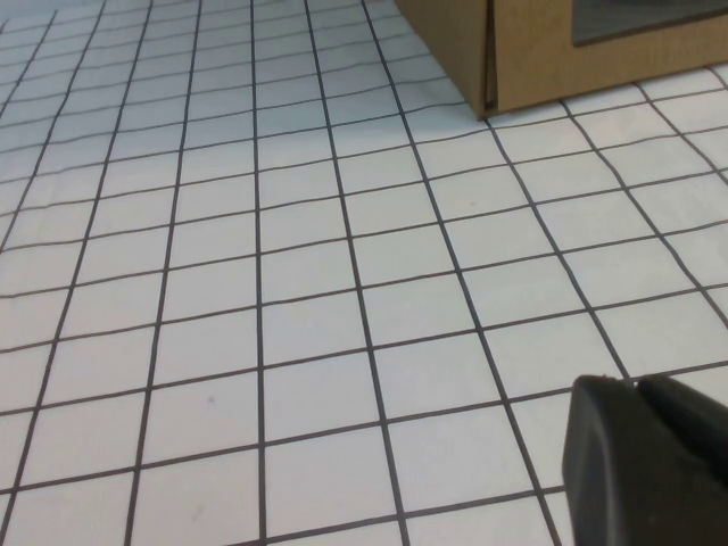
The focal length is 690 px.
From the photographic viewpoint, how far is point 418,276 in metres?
0.332

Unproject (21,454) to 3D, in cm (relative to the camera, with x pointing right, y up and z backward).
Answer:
(-14.3, -7.3, -28.9)

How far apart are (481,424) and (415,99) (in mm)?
262

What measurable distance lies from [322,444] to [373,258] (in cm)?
10.9

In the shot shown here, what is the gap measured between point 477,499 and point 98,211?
0.950 feet

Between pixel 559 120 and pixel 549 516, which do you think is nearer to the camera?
pixel 549 516

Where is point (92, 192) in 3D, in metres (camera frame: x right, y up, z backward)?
(-0.170, 0.054, -0.434)

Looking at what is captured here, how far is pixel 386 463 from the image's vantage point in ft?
0.849

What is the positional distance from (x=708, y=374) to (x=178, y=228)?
276mm

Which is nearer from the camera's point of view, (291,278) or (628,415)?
(628,415)

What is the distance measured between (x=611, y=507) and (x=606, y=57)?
1.263 feet

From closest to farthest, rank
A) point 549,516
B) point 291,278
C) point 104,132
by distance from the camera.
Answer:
point 549,516 < point 291,278 < point 104,132

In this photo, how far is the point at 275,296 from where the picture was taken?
1.105 feet

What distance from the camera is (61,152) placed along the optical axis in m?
0.477

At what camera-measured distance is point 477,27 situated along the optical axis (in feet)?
1.306

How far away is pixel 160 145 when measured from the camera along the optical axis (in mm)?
465

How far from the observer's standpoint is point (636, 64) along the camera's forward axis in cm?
42.0

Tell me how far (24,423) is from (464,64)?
317 mm

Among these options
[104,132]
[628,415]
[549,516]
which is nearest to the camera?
[628,415]

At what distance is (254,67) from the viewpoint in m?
0.535

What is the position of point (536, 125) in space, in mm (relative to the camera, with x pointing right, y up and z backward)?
(101, 91, -413)

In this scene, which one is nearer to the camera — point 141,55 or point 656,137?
point 656,137

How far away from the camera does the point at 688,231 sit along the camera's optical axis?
0.328 m
